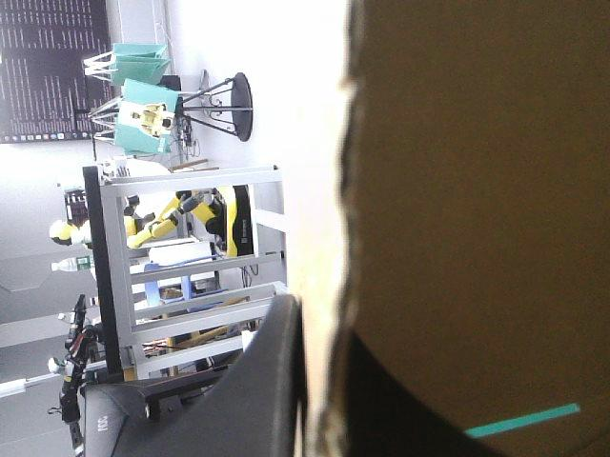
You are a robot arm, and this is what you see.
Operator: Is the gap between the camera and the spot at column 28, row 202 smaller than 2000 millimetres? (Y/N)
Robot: N
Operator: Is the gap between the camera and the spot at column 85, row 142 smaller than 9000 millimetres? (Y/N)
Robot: Y
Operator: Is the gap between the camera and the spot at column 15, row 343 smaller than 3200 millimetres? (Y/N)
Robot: N
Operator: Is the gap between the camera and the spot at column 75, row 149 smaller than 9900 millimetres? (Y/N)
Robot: Y
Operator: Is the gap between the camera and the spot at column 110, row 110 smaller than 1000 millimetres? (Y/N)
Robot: N
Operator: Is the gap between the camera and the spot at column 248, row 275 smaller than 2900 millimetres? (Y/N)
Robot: N
